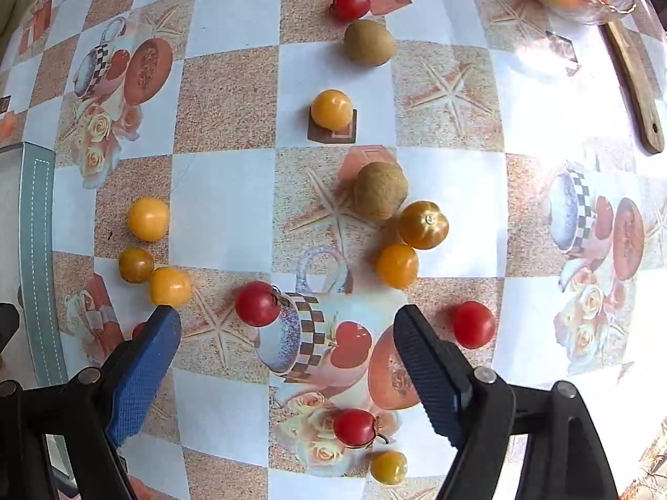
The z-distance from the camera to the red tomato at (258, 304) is 150 mm.
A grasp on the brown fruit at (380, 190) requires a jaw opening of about 24 mm.
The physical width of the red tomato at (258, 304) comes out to 23 mm.
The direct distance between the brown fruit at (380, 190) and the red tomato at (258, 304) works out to 77 mm.
